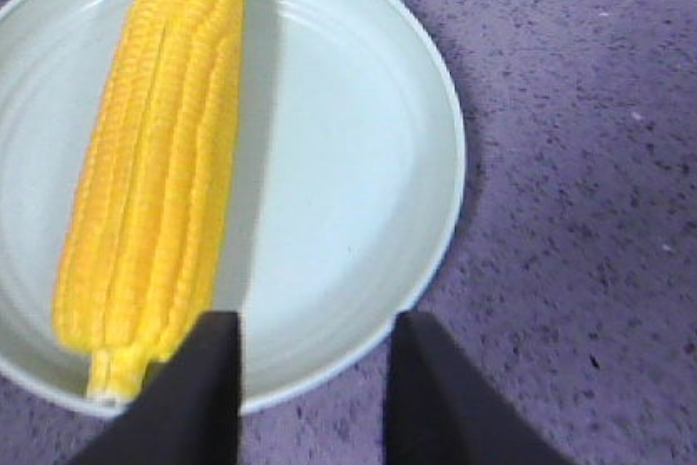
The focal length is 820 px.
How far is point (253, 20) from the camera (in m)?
0.339
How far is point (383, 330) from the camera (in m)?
0.264
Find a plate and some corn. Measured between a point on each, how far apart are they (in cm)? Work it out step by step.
Plate: pixel (346, 191), depth ≈ 30.9 cm
Corn: pixel (139, 260), depth ≈ 25.4 cm
Gap across the image ≈ 6.9 cm
Depth gap = 30.9 - 25.4 = 5.5 cm
Total distance = sqrt(gap across the image^2 + depth gap^2) = sqrt(6.9^2 + 5.5^2) = 8.8 cm
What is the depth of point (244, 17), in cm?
33.9
